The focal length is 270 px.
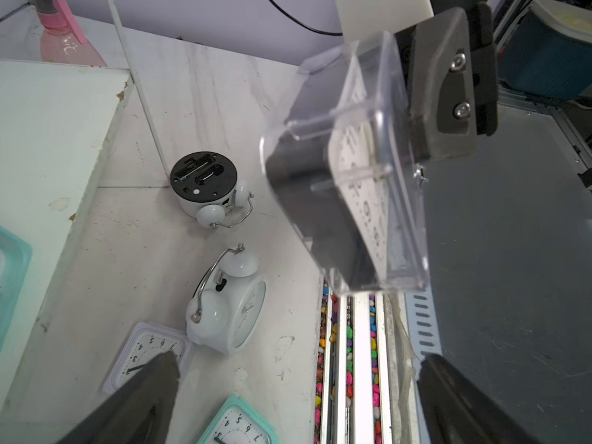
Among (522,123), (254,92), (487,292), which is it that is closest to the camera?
(487,292)

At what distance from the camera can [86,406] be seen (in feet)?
0.874

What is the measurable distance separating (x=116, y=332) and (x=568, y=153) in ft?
3.018

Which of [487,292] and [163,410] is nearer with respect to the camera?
[163,410]

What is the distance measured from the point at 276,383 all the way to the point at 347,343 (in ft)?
0.309

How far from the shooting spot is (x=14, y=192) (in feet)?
0.628

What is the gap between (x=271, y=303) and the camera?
34.0 centimetres

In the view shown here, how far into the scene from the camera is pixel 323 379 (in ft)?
1.016

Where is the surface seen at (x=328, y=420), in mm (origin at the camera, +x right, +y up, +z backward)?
(34, -197, -290)

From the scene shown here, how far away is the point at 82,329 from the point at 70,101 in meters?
0.218

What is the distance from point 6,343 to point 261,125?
444mm

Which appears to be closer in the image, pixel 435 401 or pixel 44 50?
pixel 435 401

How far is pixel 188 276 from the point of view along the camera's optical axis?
344 mm

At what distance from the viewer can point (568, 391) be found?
1.074 feet

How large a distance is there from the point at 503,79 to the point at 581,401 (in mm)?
752

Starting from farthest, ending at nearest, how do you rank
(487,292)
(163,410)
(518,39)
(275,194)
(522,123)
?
(518,39) → (522,123) → (487,292) → (163,410) → (275,194)

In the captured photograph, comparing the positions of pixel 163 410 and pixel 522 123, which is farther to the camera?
pixel 522 123

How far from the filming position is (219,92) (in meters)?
0.551

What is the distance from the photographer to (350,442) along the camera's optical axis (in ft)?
0.919

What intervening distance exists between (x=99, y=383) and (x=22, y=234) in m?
0.176

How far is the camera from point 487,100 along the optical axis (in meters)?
0.143

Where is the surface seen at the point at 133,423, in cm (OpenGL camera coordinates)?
(-4.1, -4.8, -7.1)

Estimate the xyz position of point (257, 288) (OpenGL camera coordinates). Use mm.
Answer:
(-42, -68, -301)
